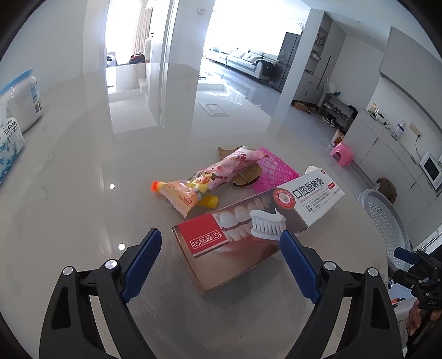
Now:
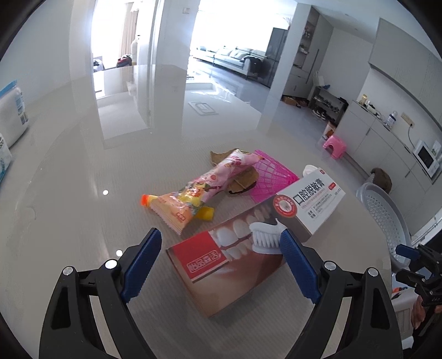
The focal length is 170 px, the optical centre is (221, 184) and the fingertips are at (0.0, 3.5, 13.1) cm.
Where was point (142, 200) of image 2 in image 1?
[152, 185]
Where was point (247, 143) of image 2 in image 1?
[254, 143]
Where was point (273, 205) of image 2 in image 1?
[272, 197]
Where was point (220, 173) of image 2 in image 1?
[226, 165]
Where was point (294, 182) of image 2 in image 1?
[295, 179]
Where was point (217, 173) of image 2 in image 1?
[223, 164]
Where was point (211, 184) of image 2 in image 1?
[217, 174]
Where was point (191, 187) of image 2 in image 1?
[198, 176]
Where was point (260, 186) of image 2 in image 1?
[263, 182]
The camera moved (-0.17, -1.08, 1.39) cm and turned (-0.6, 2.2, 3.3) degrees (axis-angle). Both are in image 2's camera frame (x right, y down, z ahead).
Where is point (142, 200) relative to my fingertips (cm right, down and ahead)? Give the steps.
Same point in image 1: (152, 185)
Lens distortion: small
Without the rotation = (152, 185) rotated by (0.6, -2.2, -3.3) degrees = (144, 187)
Parallax in y = 187 - 200 = -13 px
Pixels from centre = 187 - 184 = 3 px
Depth = (focal length · move down - pixels from centre · move ahead) / parallax = (170 · (-1.08) - 3 · 1.39) / (-13) = (-183.6 - 4.17) / (-13) = -187.77 / (-13) = 14.4 cm
Right of the camera ≈ -7.3 cm
Down from the camera ≈ 1.4 cm
From the fingertips = (right, down, depth) - fingertips = (-7.3, 1.4, 14.4) - (0.0, 3.5, 13.1) = (-7.3, -2.1, 1.3) cm
If I closed now, would that point be between the fingertips? no
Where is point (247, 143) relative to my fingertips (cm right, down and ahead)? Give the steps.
Same point in image 1: (254, 143)
Lens distortion: small
Without the rotation = (254, 143) rotated by (0.6, -2.2, -3.3) degrees = (245, 140)
Parallax in y = 140 - 143 = -3 px, too small to triangulate
Depth ≈ 26.5 cm
Right of the camera ≈ 4.2 cm
Down from the camera ≈ -6.7 cm
From the fingertips = (right, down, depth) - fingertips = (4.2, -6.7, 26.5) - (0.0, 3.5, 13.1) = (4.2, -10.2, 13.4) cm
If I closed now, would that point be between the fingertips? no
